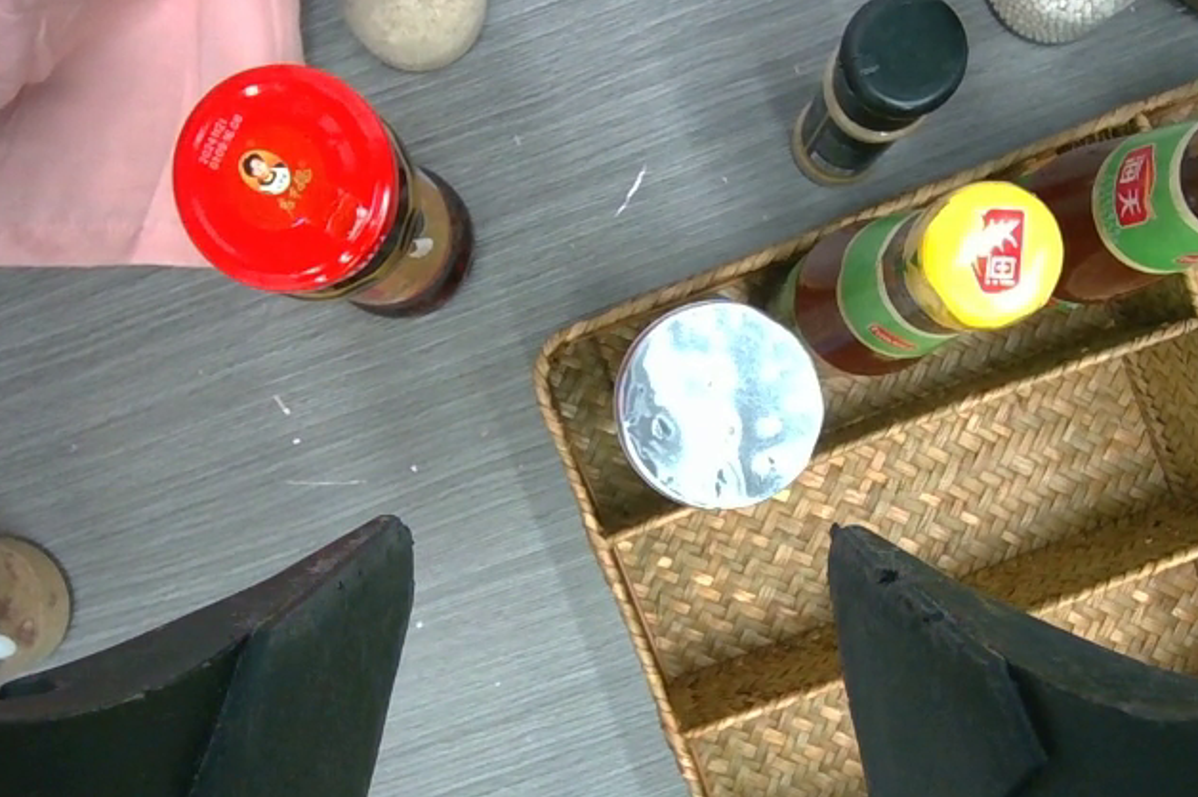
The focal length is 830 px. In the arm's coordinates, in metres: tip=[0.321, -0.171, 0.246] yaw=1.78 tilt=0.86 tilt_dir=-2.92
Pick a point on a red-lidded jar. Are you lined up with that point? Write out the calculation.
Red-lidded jar: at (325, 222)
Going straight down, the gripper lands at: (627, 463)
Offset right in the picture ≈ -0.087 m
Offset up in the picture ≈ 0.077 m
Picture right, in the arm's axes = (cos(yaw), sin(yaw)) = (cos(1.78), sin(1.78)) = (-0.208, 0.978)
Picture up, in the arm's axes = (-sin(yaw), cos(yaw)) = (-0.978, -0.208)
Move = offset right · picture right + offset up · picture up = -0.087 · (-0.208, 0.978) + 0.077 · (-0.978, -0.208) = (-0.057, -0.101) m
Goal = tip + move = (0.321, -0.171) + (-0.057, -0.101) = (0.264, -0.272) m
Length of the move = √((-0.057)² + (-0.101)²) = 0.116 m
Lined up (within 0.02 m)? 0.116 ≥ 0.02, so no
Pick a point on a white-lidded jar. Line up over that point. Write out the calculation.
White-lidded jar: at (414, 8)
Going straight down, the gripper lands at: (627, 463)
Offset right in the picture ≈ -0.089 m
Offset up in the picture ≈ 0.189 m
Picture right, in the arm's axes = (cos(yaw), sin(yaw)) = (cos(1.78), sin(1.78)) = (-0.208, 0.978)
Picture up, in the arm's axes = (-sin(yaw), cos(yaw)) = (-0.978, -0.208)
Move = offset right · picture right + offset up · picture up = -0.089 · (-0.208, 0.978) + 0.189 · (-0.978, -0.208) = (-0.166, -0.126) m
Goal = tip + move = (0.321, -0.171) + (-0.166, -0.126) = (0.155, -0.297) m
Length of the move = √((-0.166)² + (-0.126)²) = 0.208 m
Lined up already (within 0.02 m)? 0.208 ≥ 0.02, so no
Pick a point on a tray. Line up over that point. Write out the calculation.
Tray: at (1151, 460)
Going straight down, the gripper lands at: (627, 463)
Offset right in the picture ≈ 0.239 m
Offset up in the picture ≈ 0.002 m
Picture right, in the arm's axes = (cos(yaw), sin(yaw)) = (cos(1.78), sin(1.78)) = (-0.208, 0.978)
Picture up, in the arm's axes = (-sin(yaw), cos(yaw)) = (-0.978, -0.208)
Move = offset right · picture right + offset up · picture up = 0.239 · (-0.208, 0.978) + 0.002 · (-0.978, -0.208) = (-0.052, 0.233) m
Goal = tip + move = (0.321, -0.171) + (-0.052, 0.233) = (0.269, 0.062) m
Length of the move = √((-0.052)² + 0.233²) = 0.239 m
Lined up already (within 0.02 m)? 0.239 ≥ 0.02, so no
